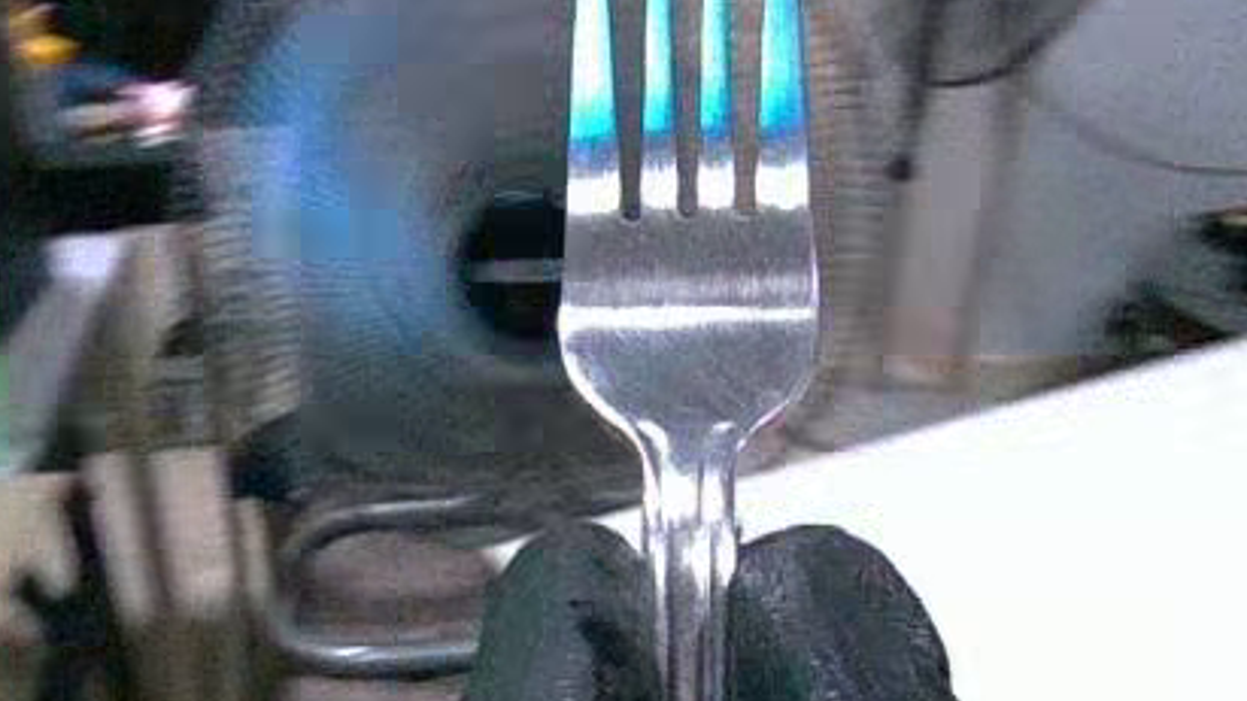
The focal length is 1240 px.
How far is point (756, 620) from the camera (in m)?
0.08
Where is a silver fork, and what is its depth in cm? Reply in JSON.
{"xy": [690, 311], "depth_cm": 11.0}
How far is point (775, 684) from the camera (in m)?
0.08
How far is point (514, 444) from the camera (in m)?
0.85
